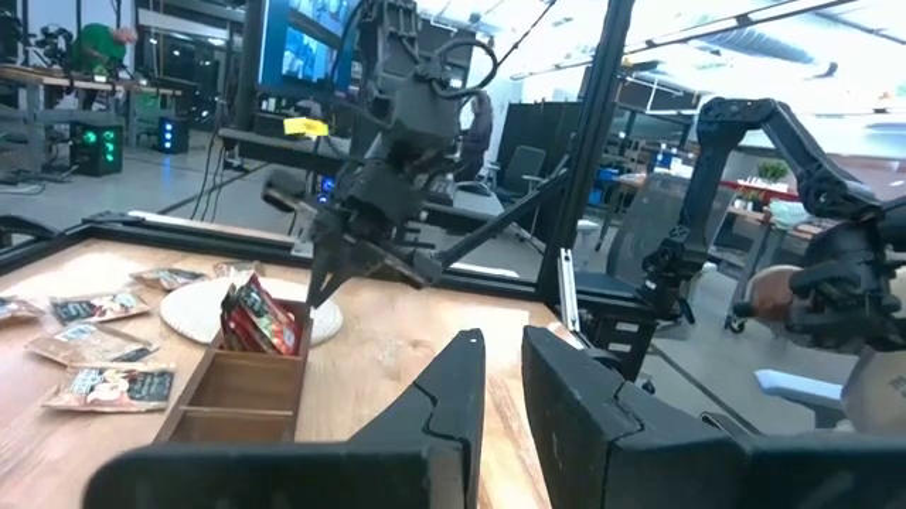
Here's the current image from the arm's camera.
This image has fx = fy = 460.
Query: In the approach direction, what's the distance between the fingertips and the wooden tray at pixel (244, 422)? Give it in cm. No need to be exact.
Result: Roughly 15 centimeters.
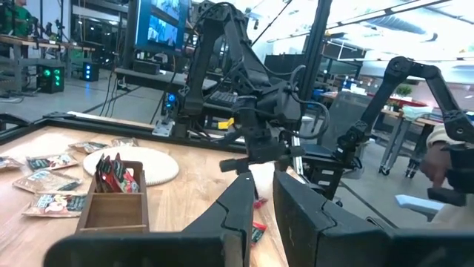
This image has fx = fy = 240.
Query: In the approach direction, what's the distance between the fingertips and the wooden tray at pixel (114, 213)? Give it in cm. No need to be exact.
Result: Roughly 19 centimeters.
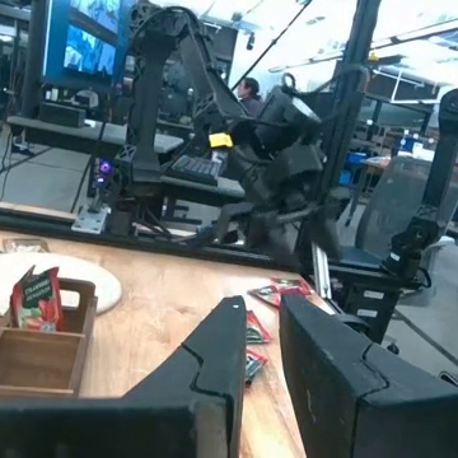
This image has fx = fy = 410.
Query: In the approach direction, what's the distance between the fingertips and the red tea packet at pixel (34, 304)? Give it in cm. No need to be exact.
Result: Roughly 24 centimeters.
